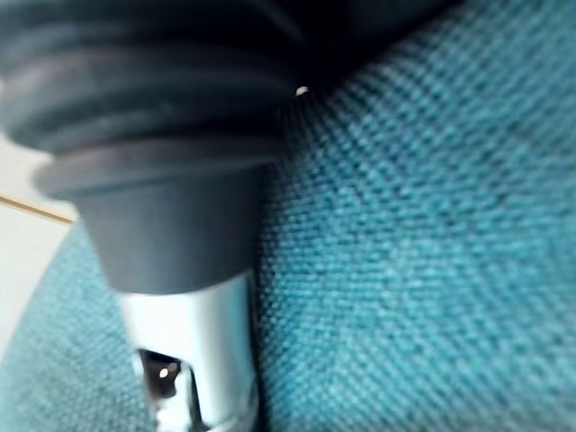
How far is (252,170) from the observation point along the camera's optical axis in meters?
0.06

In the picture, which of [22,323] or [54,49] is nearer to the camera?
[54,49]

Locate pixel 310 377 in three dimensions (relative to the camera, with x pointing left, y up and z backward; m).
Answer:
(-0.007, -0.034, -0.062)

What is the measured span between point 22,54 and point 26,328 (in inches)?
4.60

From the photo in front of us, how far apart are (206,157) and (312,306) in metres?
0.04

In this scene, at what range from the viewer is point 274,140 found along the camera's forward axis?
6.2 centimetres

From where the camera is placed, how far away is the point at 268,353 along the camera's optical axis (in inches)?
2.64

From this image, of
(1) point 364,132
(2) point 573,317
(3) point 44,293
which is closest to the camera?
(2) point 573,317

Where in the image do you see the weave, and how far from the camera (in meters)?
(405,225), 0.054 meters

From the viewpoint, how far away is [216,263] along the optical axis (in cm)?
6.1

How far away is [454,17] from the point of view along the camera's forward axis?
2.12 inches

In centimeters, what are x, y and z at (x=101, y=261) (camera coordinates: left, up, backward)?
(4.1, -0.8, -6.2)

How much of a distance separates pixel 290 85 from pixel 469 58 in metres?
0.04

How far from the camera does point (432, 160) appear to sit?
53 millimetres

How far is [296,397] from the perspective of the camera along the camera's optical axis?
6.4 centimetres

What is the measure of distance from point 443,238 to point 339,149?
0.093 ft

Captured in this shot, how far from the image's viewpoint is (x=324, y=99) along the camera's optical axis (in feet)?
0.22

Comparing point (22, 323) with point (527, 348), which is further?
point (22, 323)
